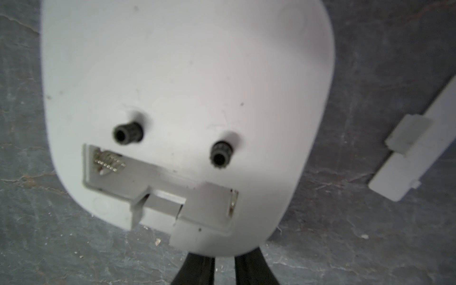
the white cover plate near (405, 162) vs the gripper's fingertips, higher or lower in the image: Higher.
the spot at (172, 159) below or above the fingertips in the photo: Above.
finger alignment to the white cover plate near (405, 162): 8.7 cm to the right and 4.3 cm up.
